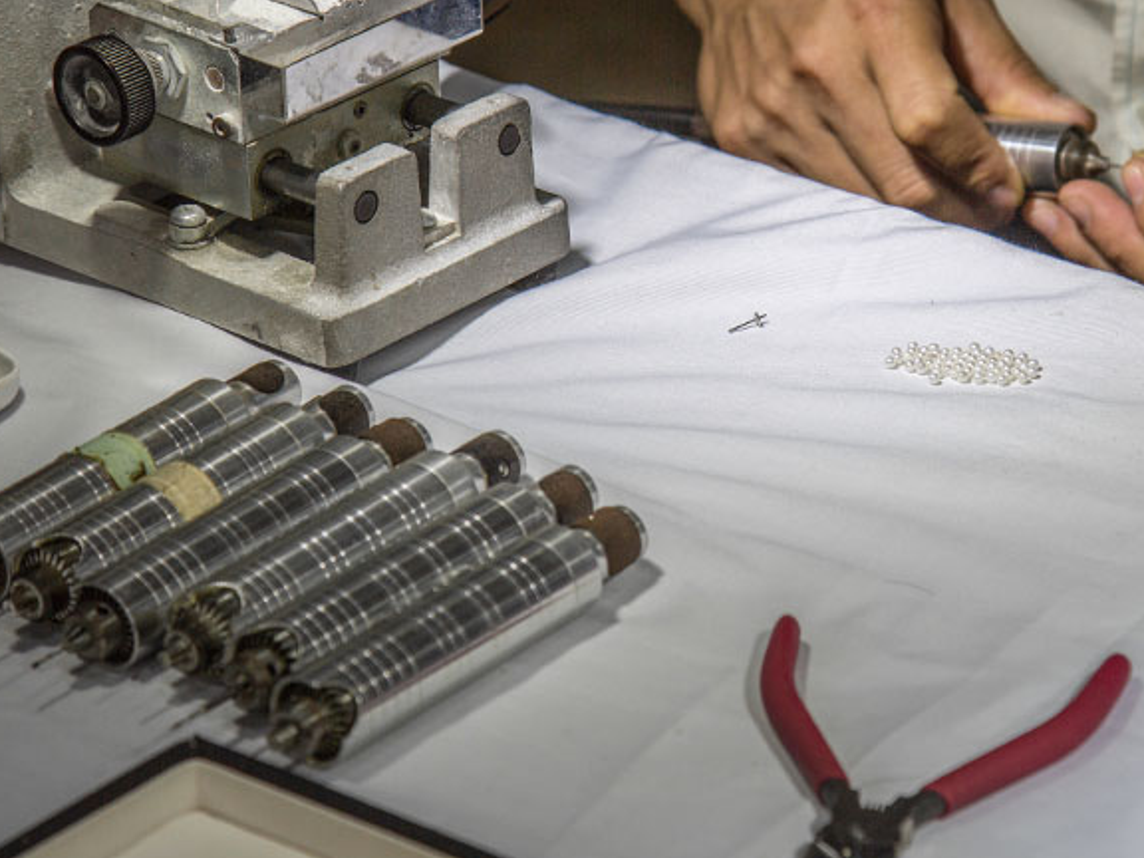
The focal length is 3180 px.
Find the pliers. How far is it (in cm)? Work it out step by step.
Position in the image: (926, 805)
Endpoints: (807, 781), (1105, 717)
Size in the image = √((1105 − 807)² + (781 − 717)²) = 305 px
True size ≈ 8.1 cm
Depth = focal length × true size / size in the image = 3180 × 8.1 / 305 = 84.5 cm
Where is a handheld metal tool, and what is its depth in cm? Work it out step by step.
Position in the image: (1015, 138)
Endpoints: (586, 106), (1111, 161)
Size in the image = √((1111 − 586)² + (161 − 106)²) = 528 px
True size ≈ 20.4 cm
Depth = focal length × true size / size in the image = 3180 × 20.4 / 528 = 122.9 cm
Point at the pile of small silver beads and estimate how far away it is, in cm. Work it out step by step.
Position in the image: (966, 364)
Endpoints: (888, 358), (1043, 370)
Size in the image = √((1043 − 888)² + (370 − 358)²) = 155 px
True size ≈ 5.1 cm
Depth = focal length × true size / size in the image = 3180 × 5.1 / 155 = 104.6 cm
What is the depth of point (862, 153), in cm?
129.4
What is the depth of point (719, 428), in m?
1.012
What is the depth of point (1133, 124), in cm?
143.1
